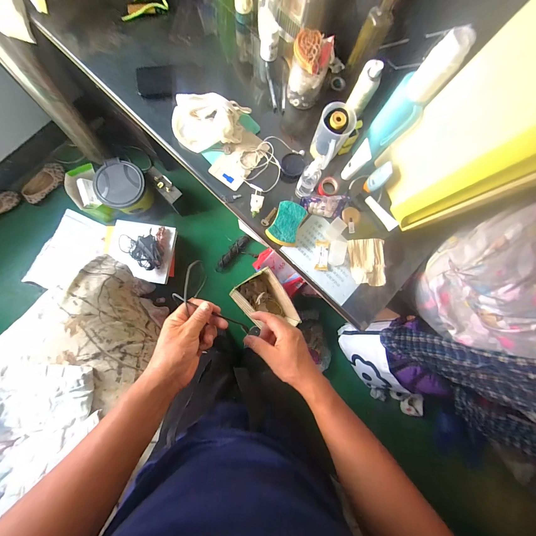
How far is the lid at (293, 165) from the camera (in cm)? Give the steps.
Edges: (293, 152), (293, 178)
Physical size ≈ 6.7 cm
Size in the image = 178 − 152 = 26 px
Focal length ≈ 240 px
Depth = focal length × physical size ÷ size in the image = 240 × 6.7 ÷ 26 = 61.8 cm
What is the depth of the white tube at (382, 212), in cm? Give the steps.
Edges: (368, 196), (394, 228)
Physical size ≈ 10.5 cm
Size in the image = √((394 − 368)² + (228 − 196)²) = 41 px
Depth = focal length × physical size ÷ size in the image = 240 × 10.5 ÷ 41 = 61.5 cm
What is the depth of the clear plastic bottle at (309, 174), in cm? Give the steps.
Edges: (322, 156), (299, 198)
Physical size ≈ 10.7 cm
Size in the image = √((322 − 299)² + (198 − 156)²) = 48 px
Depth = focal length × physical size ÷ size in the image = 240 × 10.7 ÷ 48 = 53.5 cm
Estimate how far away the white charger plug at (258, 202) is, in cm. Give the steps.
Edges: (257, 191), (252, 216)
Physical size ≈ 6.4 cm
Size in the image = √((257 − 252)² + (216 − 191)²) = 25 px
Depth = focal length × physical size ÷ size in the image = 240 × 6.4 ÷ 25 = 61.4 cm
